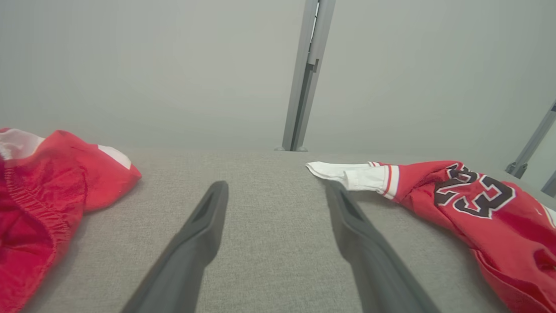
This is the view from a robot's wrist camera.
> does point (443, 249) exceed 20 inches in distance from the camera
No
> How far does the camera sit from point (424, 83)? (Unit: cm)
Approx. 73.9 centimetres
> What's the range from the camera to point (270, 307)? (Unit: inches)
Approx. 7.5 inches
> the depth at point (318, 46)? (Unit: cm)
Approx. 62.7 centimetres
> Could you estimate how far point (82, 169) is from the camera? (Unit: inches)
Approx. 9.9 inches
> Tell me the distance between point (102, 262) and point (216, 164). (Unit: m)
Approx. 0.189 metres
